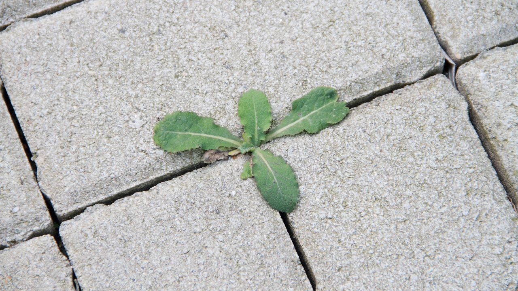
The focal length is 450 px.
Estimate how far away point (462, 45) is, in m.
0.228
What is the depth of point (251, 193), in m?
0.211
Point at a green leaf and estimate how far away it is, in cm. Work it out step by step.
Location: (192, 133)
Edge pixels: (155, 129), (240, 141)
Size in the image = √((240 - 155)² + (141 - 129)²) = 86 px
True size ≈ 4.2 cm
Distance = focal length × true size / size in the image = 450 × 4.2 / 86 = 22.0 cm
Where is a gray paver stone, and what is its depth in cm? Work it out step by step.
Location: (186, 239)
Edge pixels: (64, 241), (287, 237)
Size in the image = √((287 - 64)² + (241 - 237)²) = 223 px
True size ≈ 10.3 cm
Distance = focal length × true size / size in the image = 450 × 10.3 / 223 = 20.8 cm
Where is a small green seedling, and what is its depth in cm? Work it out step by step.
Location: (253, 136)
Edge pixels: (157, 143), (347, 113)
Size in the image = √((347 - 157)² + (143 - 113)²) = 192 px
True size ≈ 9.3 cm
Distance = focal length × true size / size in the image = 450 × 9.3 / 192 = 21.8 cm
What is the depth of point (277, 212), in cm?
20.9
